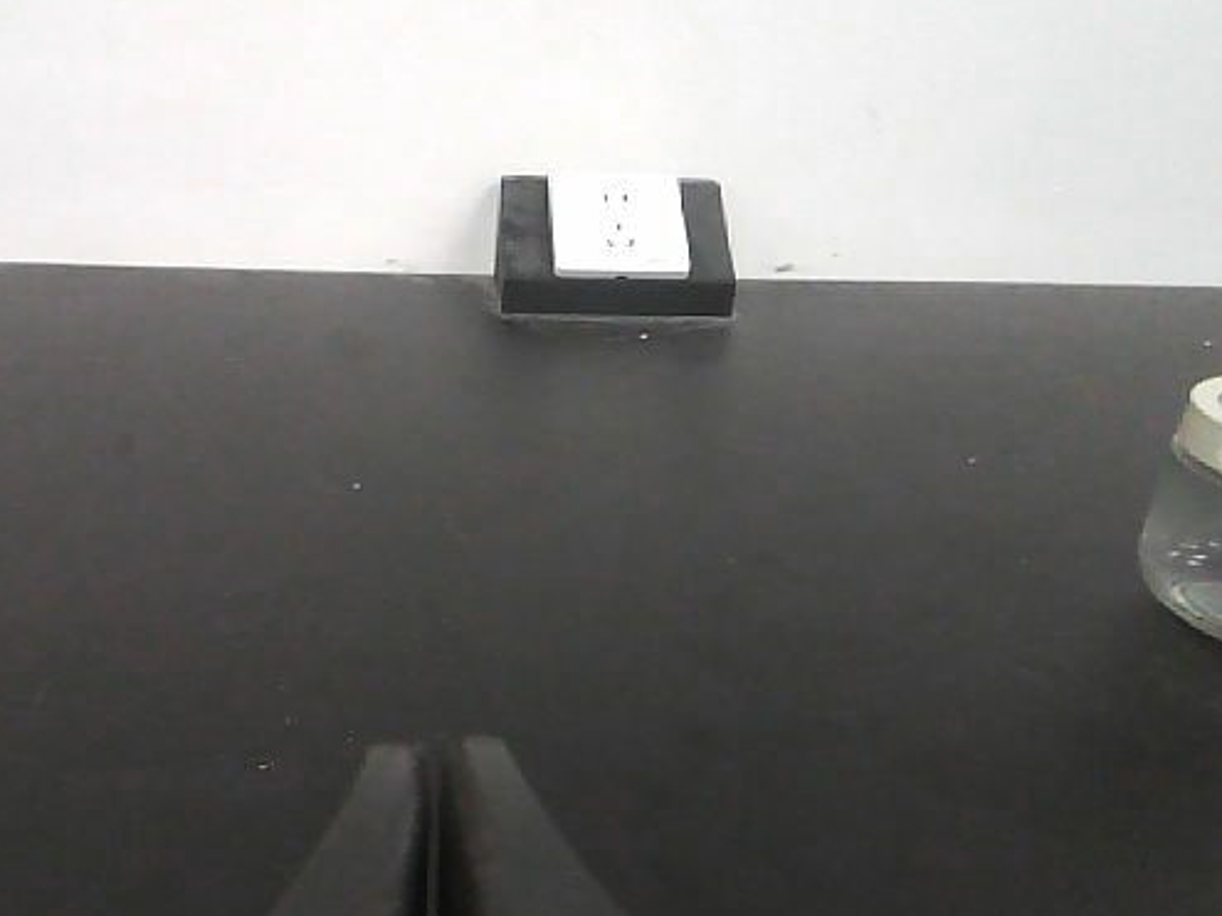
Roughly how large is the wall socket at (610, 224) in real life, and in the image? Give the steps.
Physical size ≈ 8.6 cm
Opposite edges: (551, 224), (685, 224)
Size in pixels = 685 − 551 = 134 px
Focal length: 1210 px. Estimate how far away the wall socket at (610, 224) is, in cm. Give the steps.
Distance = focal length × physical size ÷ size in pixels = 1210 × 8.6 ÷ 134 = 77.7 cm
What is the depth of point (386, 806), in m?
0.100
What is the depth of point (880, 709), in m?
0.399
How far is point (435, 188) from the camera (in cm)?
82.4
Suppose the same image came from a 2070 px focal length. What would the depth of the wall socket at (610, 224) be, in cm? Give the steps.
Distance = focal length × physical size ÷ size in pixels = 2070 × 8.6 ÷ 134 = 132.9 cm
